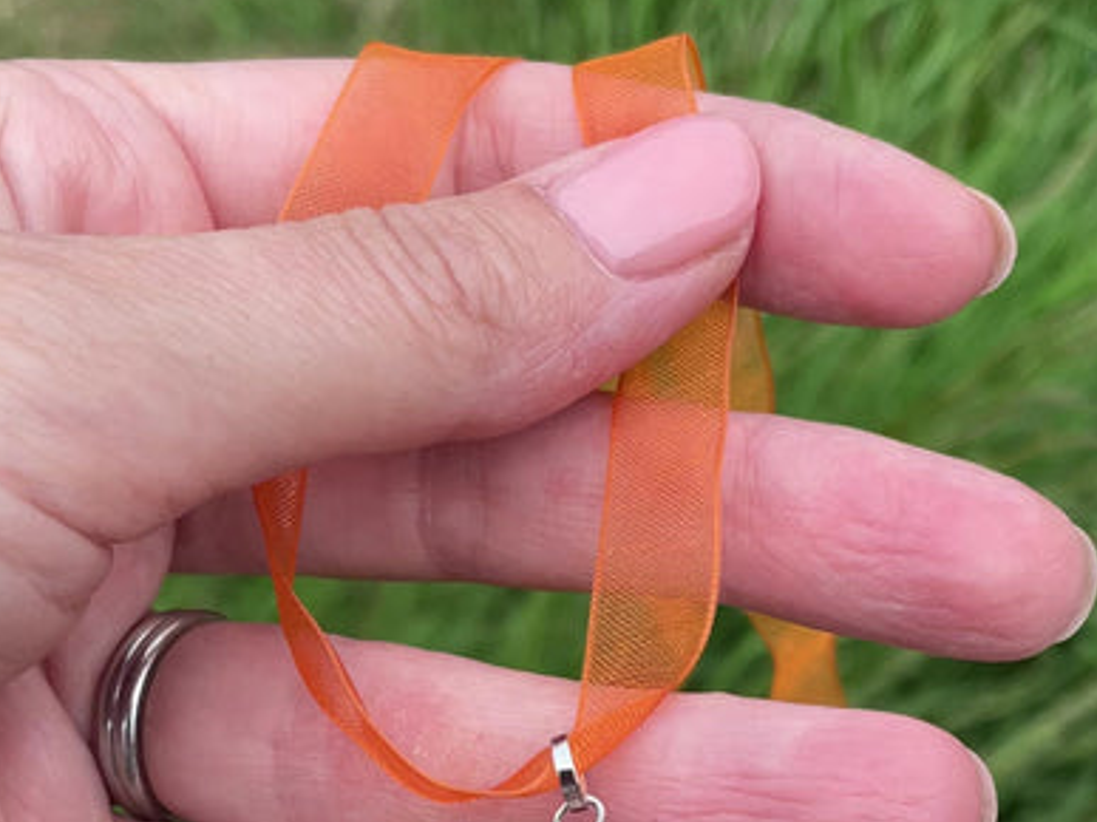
[INFO] true distance the silver ring seen at x=131, y=704 to the pendant clasp seen at x=574, y=806: 0.041 metres.
